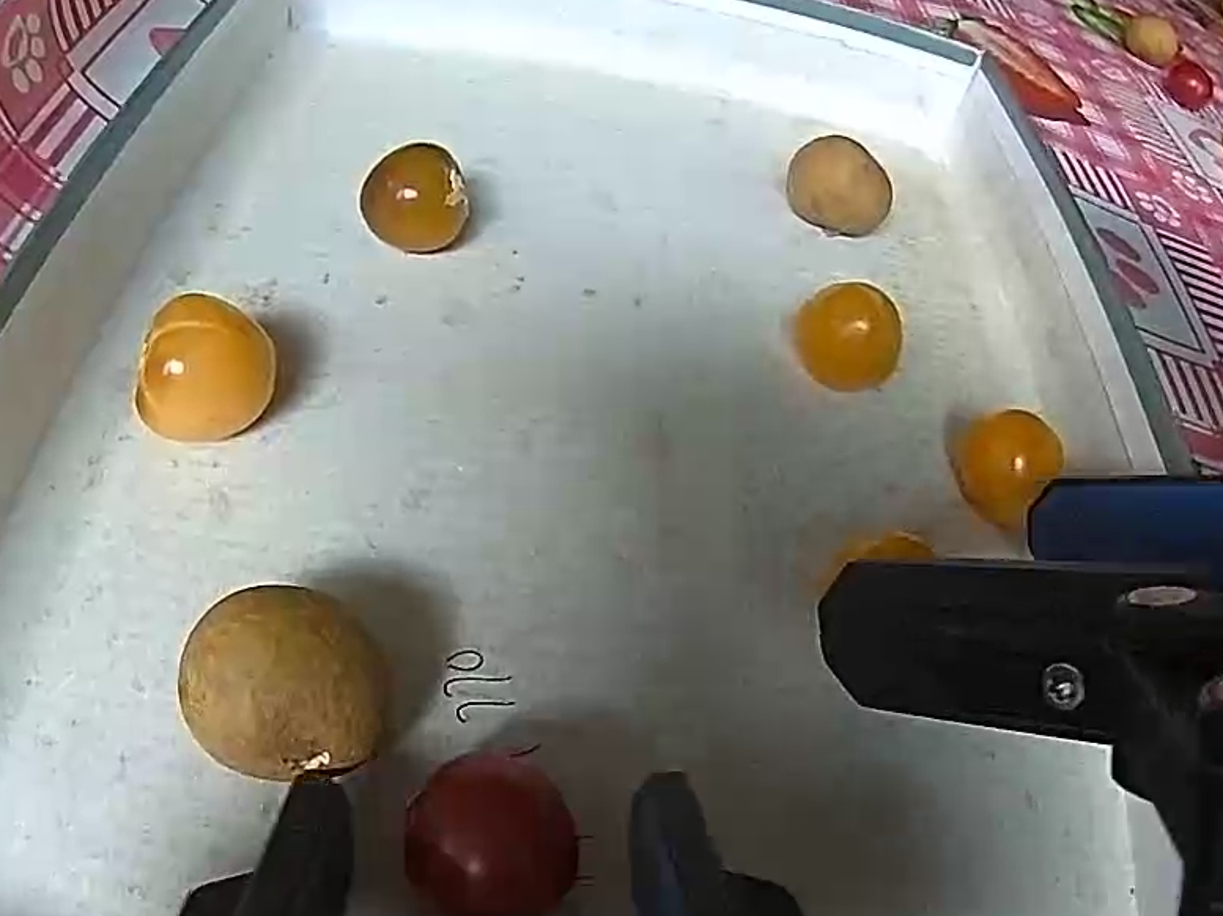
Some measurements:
Farther one, the brownish round fruit @ [274, 680] or the white tray? Answer in JSON.
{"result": "white tray"}

Not the length, the width: how wide is the brownish round fruit @ [274, 680]? Use m. Answer in JSON.
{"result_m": 0.026}

Say how far the brownish round fruit @ [274, 680] is from the red cherry tomato @ [493, 828]. Use m. Answer in JSON.
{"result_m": 0.032}

